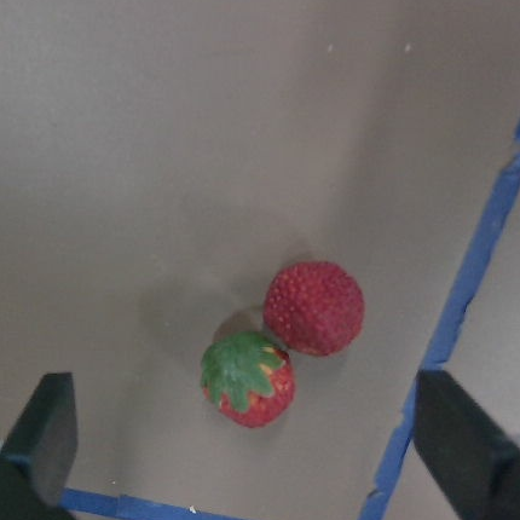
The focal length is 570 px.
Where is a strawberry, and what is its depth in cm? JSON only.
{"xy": [247, 380], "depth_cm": 18.1}
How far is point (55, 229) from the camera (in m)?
0.191
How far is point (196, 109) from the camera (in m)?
0.182
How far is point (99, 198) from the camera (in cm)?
18.9
